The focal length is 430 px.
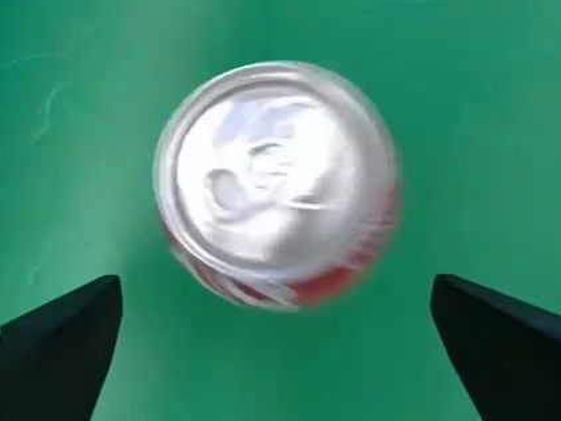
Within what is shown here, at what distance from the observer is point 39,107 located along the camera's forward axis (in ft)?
0.67

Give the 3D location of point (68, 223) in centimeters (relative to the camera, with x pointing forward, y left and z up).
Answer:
(20.5, 10.5, -0.7)

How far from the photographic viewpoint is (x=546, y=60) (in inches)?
10.51

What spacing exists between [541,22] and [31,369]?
0.31 metres

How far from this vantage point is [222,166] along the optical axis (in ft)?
0.40

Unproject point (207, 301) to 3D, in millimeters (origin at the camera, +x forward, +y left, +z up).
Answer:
(218, 38, -47)

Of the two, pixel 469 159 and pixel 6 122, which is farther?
pixel 469 159

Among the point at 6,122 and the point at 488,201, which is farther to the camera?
the point at 488,201

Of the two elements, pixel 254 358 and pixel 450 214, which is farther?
pixel 450 214

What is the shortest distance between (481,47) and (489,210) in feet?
0.30

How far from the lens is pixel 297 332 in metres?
0.23

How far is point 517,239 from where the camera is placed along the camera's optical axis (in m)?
0.26

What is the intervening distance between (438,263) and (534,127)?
0.323 feet

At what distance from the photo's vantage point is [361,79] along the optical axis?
242mm

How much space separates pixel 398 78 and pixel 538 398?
0.655 ft

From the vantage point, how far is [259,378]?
22.2 cm

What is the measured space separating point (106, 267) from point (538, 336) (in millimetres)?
185

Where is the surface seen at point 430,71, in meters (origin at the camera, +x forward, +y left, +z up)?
(0.251, -0.083, 0.077)

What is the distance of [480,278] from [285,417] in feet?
0.43

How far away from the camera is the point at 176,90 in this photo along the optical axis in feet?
0.72

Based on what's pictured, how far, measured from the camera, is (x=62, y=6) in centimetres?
20.8
